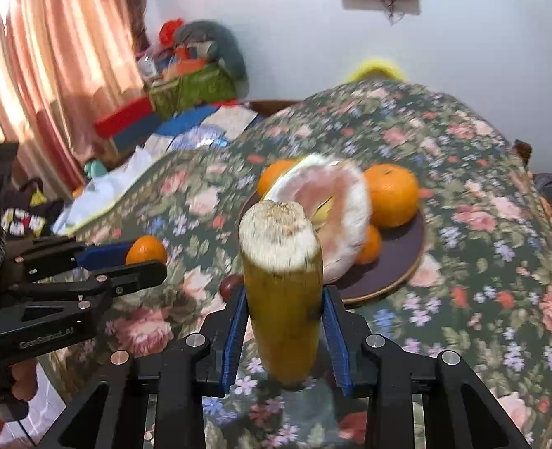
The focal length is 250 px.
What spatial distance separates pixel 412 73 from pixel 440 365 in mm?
1476

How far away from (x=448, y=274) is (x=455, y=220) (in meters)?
0.08

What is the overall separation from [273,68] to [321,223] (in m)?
1.59

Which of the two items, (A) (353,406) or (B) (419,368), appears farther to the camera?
(A) (353,406)

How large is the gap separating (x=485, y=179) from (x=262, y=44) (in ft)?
5.13

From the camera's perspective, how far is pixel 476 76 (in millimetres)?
842

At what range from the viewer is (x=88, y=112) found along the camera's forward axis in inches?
49.94

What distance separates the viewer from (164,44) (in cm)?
147.1

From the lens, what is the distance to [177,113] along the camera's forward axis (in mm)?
1486

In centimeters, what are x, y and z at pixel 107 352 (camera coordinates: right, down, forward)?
(-15.1, 11.1, 17.0)

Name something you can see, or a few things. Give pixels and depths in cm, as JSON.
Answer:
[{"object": "plate", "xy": [393, 283], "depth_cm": 18.5}]

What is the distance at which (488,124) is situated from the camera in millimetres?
403

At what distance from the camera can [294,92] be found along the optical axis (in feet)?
4.94

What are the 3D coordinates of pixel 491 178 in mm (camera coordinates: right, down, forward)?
(346, -77, 299)

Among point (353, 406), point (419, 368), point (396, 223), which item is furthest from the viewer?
point (396, 223)

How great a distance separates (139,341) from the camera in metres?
0.18

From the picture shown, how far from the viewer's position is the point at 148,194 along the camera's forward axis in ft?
1.25

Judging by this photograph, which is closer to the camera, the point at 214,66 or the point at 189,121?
the point at 189,121
